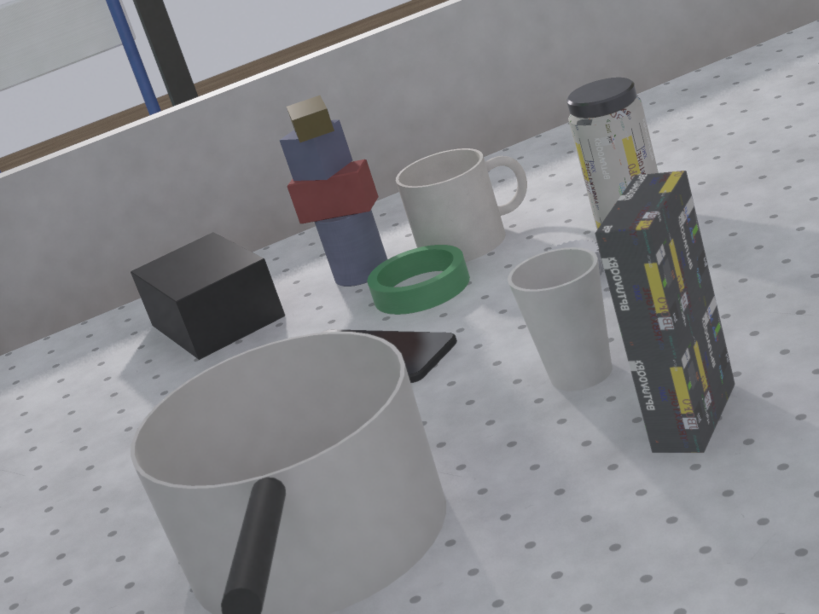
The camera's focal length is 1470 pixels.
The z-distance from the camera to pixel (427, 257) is 143.5 cm.
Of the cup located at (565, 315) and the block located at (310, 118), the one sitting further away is the block.
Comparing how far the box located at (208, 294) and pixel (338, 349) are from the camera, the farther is the box located at (208, 294).
